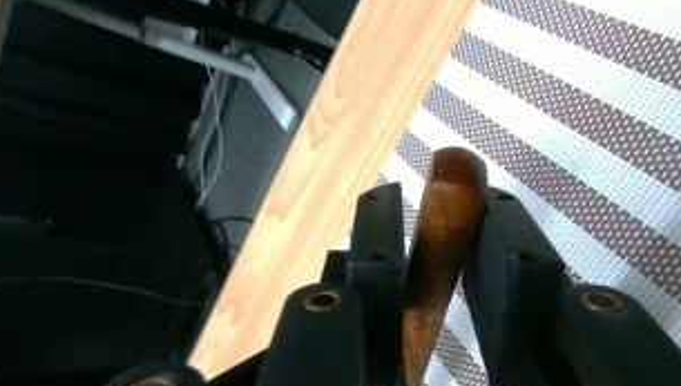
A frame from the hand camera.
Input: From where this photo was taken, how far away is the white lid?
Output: No white lid in this image.
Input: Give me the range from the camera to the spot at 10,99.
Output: 1.71 m.
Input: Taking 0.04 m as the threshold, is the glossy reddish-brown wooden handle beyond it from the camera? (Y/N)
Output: Y.
